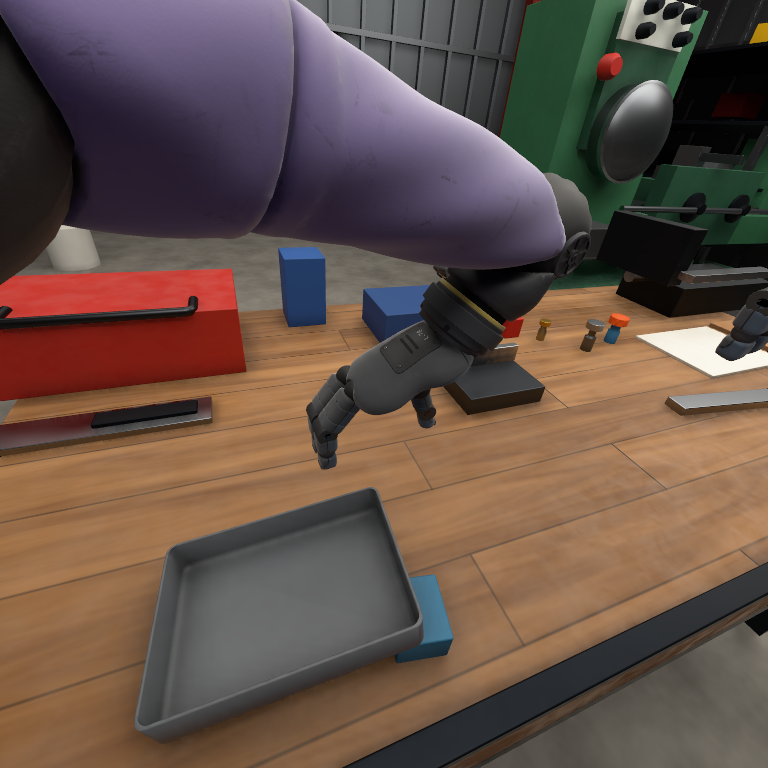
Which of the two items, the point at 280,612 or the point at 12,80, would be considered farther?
the point at 280,612

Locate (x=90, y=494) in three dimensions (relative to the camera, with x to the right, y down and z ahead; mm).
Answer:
(-365, 137, 471)

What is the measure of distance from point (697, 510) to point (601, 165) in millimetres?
2612

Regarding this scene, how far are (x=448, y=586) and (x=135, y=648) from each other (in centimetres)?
30.2

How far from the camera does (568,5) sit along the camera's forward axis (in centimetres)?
220.3

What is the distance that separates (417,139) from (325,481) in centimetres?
45.0

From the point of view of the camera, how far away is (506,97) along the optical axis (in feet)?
18.130

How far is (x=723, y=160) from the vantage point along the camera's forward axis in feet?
9.624

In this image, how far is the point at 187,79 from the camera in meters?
0.081

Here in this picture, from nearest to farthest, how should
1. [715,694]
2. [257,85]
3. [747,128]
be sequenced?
[257,85] < [715,694] < [747,128]

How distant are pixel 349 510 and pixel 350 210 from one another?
0.358 meters

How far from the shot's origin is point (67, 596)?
37.3cm

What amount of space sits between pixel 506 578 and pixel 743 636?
4.678 feet

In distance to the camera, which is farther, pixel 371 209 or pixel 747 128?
pixel 747 128

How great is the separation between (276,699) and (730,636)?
5.281 feet

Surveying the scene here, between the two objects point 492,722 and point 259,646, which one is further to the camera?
point 259,646

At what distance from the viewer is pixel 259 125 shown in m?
0.097

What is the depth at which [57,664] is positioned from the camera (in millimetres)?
327

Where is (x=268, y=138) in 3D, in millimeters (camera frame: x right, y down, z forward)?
(-31, -65, 100)

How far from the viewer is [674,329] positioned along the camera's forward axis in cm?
106.2

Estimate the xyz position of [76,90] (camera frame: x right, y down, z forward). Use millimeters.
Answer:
(-59, -56, 73)

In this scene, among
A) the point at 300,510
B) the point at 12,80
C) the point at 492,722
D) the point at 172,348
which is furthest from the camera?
the point at 172,348

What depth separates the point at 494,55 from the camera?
5.172m
